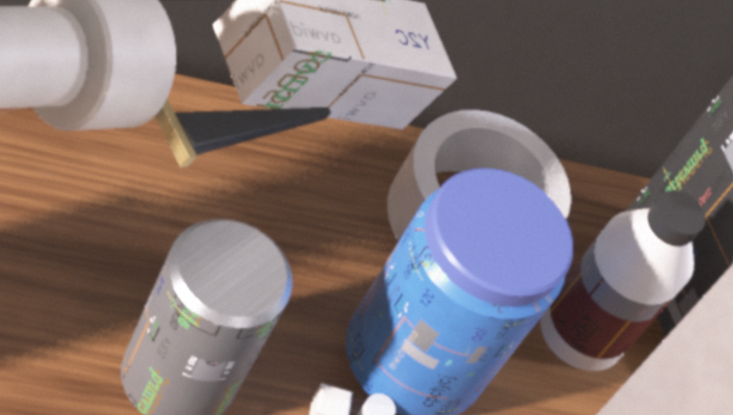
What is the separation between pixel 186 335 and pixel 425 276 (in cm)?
13.3

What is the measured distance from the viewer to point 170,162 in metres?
1.125

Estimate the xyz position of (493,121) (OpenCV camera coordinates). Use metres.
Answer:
(0.079, -0.054, 1.163)

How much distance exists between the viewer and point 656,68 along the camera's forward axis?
5.107ft

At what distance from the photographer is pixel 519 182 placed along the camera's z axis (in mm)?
1012

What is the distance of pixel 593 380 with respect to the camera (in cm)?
113.6

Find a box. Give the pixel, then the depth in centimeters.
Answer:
[332, 49], 97.4 centimeters

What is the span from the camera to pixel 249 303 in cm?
93.7

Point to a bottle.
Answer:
[623, 282]

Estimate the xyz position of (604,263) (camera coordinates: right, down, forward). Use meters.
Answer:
(0.138, 0.033, 1.074)

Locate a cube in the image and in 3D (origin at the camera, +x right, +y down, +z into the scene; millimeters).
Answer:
(329,408), at (-21, 114, 1041)

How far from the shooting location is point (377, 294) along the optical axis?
40.92 inches

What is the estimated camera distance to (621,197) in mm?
1228

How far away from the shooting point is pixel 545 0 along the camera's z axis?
1.491m

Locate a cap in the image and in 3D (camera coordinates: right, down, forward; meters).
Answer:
(376,414), at (0.006, 0.118, 1.049)
